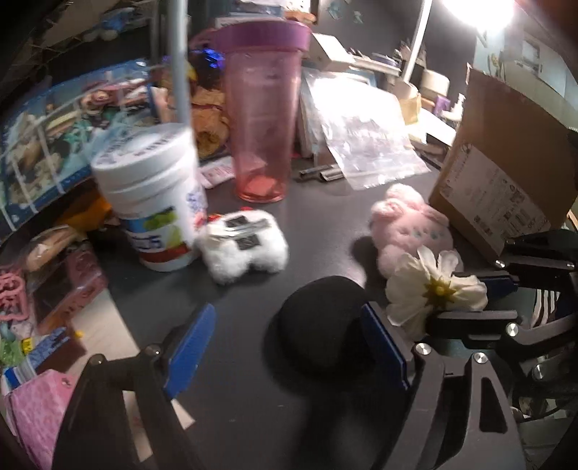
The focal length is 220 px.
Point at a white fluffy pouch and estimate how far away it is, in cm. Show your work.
Position in the image: (246, 250)
Edges: (201, 253), (284, 235)
Size in the image = sqrt((284 - 201)^2 + (253 - 235)^2) = 85 px
True size: about 6.0 cm
Depth = focal length * true size / size in the image = 220 * 6.0 / 85 = 15.5 cm
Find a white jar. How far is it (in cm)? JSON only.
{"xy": [152, 203], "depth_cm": 11.0}
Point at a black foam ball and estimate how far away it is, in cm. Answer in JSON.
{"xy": [318, 325], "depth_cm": 12.2}
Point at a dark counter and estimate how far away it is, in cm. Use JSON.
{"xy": [253, 416], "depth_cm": 9.3}
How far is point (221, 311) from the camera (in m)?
0.137
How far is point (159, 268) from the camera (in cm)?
14.9
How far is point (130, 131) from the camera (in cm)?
13.3
